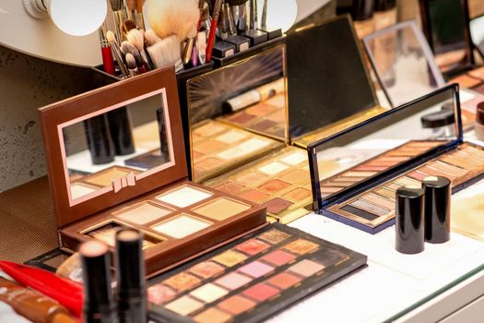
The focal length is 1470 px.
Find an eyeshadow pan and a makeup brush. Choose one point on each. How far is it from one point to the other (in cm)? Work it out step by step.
Eyeshadow pan: pixel (221, 209), depth ~ 127.0 cm
Makeup brush: pixel (116, 53), depth ~ 128.7 cm
Offset across the image ~ 16.4 cm
Depth offset = 128.7 - 127.0 = 1.7 cm
Total distance = sqrt(offset across the image**2 + depth offset**2) = sqrt(16.4**2 + 1.7**2) = 16.5 cm
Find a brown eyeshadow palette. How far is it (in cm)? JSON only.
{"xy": [172, 221], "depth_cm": 125.1}
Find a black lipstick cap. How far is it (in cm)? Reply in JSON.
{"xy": [437, 209], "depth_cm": 125.5}
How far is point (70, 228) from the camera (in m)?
1.24
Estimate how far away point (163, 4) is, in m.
1.28
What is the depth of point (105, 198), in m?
1.26
